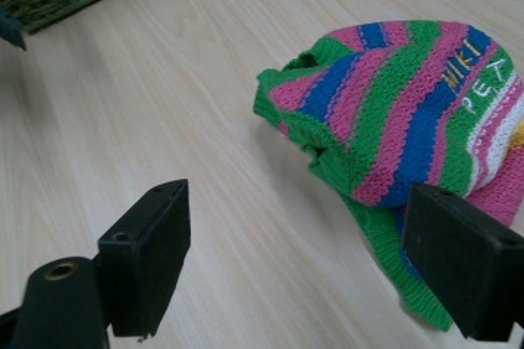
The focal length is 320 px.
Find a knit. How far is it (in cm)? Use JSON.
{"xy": [398, 100], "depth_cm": 17.2}
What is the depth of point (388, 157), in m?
0.156
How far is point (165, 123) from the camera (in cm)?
25.2
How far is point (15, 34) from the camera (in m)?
0.230
